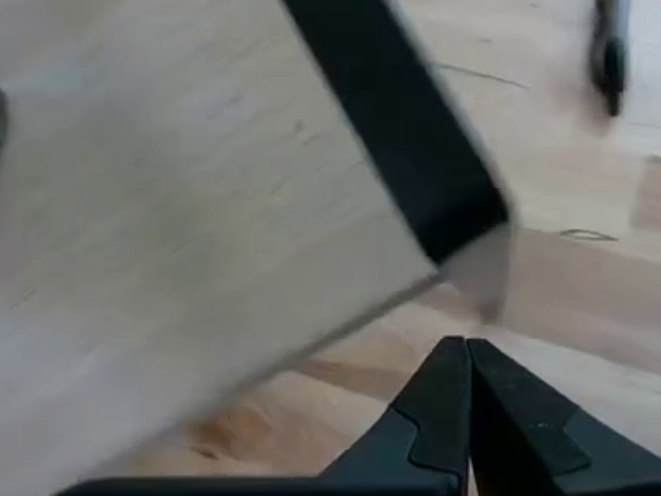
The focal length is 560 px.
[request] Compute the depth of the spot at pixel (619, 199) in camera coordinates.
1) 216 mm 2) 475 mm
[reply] 1)
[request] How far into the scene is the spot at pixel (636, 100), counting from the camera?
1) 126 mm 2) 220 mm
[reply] 2)
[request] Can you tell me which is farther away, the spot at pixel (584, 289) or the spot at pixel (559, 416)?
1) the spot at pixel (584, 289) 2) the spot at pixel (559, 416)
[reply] 1)
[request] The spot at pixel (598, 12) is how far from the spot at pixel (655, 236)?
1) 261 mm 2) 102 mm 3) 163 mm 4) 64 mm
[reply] 2)
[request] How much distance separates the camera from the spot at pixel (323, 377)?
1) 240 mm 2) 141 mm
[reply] 1)
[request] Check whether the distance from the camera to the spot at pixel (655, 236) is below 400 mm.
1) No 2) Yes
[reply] 2)
